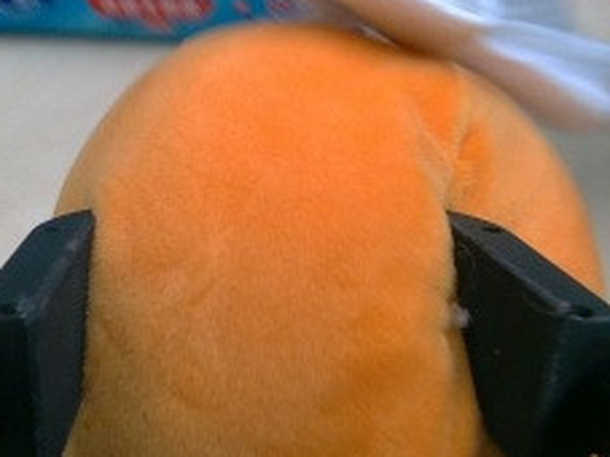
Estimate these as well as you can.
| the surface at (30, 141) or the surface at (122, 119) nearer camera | surface at (122, 119) |
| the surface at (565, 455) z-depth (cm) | 7.9 |
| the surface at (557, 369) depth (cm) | 7.5 |
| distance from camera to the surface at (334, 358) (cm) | 8.1 |
